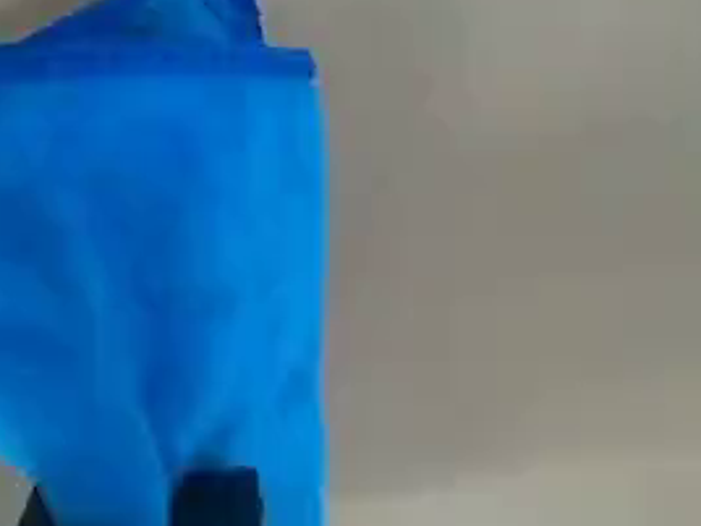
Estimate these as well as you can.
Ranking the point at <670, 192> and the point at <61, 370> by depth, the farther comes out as the point at <670, 192>.
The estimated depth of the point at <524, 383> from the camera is 30 centimeters.
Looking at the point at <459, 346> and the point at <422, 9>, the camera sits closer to the point at <422, 9>.
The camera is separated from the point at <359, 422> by 29 centimeters.
